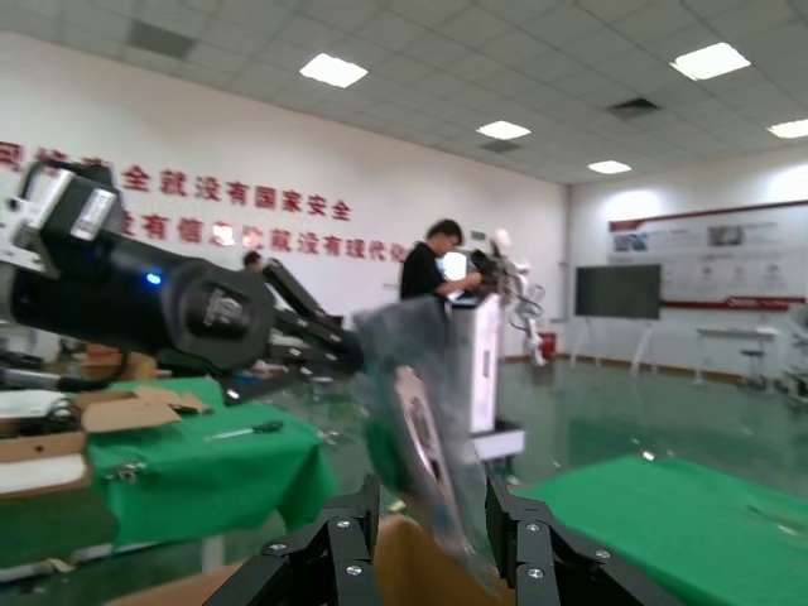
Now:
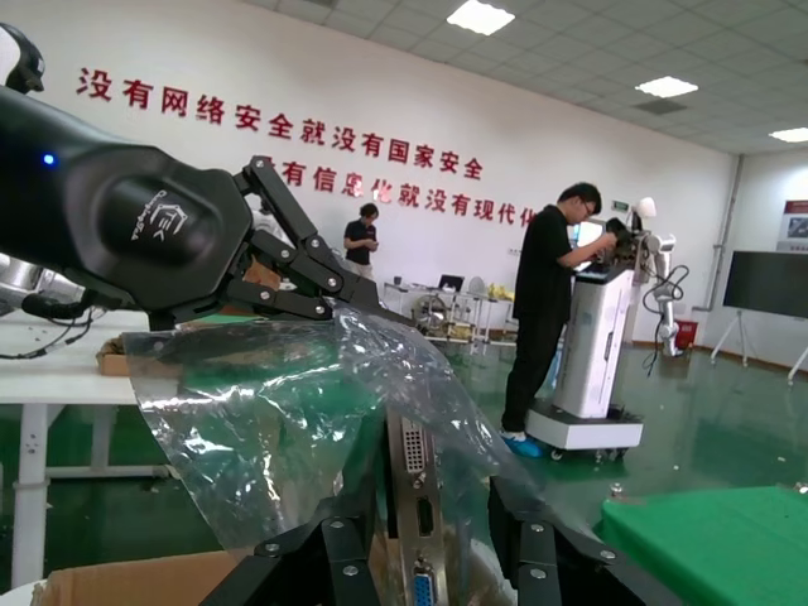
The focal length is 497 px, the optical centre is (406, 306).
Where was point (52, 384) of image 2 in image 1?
out of view
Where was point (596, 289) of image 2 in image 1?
[470, 314]
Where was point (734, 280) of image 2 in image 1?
[580, 293]
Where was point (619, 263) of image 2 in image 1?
[485, 288]
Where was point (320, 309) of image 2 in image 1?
[332, 358]
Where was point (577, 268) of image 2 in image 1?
[450, 296]
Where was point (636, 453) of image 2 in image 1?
[522, 458]
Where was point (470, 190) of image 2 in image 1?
[340, 230]
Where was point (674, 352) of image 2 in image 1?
[542, 362]
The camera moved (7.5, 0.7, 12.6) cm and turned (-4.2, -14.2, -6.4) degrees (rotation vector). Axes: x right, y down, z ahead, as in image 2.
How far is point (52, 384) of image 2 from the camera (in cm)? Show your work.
Same point in image 1: out of view, so can't triangulate
Estimated depth ≈ 112.5 cm
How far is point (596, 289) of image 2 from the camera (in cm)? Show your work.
Same point in image 1: (470, 314)
Lens distortion: small
With the camera's turn undone = (470, 314) rotated by (4.2, 14.2, 6.4) degrees = (603, 292)
Disparity in x = 603 - 596 = 7 px, too small to triangulate
Estimated depth ≈ 288.8 cm
